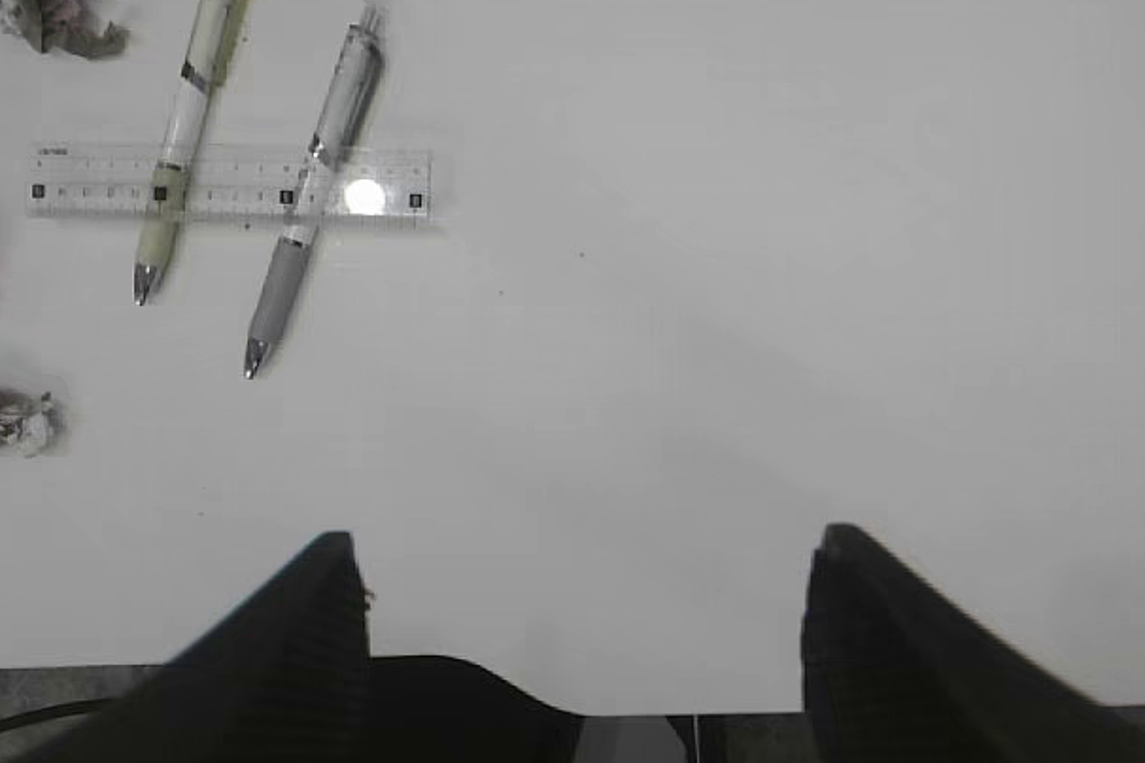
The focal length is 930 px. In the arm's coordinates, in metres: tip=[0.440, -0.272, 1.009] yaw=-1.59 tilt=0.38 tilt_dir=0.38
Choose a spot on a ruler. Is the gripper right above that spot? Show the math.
Ruler: pixel (76, 180)
Going straight down, the gripper lands at: (661, 382)
Gap right in the image: about -0.226 m
Gap up in the image: about 0.077 m
Image right, in the arm's axes = (cos(yaw), sin(yaw)) = (cos(-1.59), sin(-1.59)) = (-0.019, -1.000)
Image up, in the arm's axes = (-sin(yaw), cos(yaw)) = (1.000, -0.019)
Move = gap right * image right + gap up * image up = -0.226 * (-0.019, -1.000) + 0.077 * (1.000, -0.019) = (0.081, 0.225) m
New position = tip + move = (0.440, -0.272) + (0.081, 0.225) = (0.521, -0.047) m
Distance to move = sqrt(0.081^2 + 0.225^2) = 0.239 m
Lined up (within 0.02 m)? 0.239 >= 0.02, so no
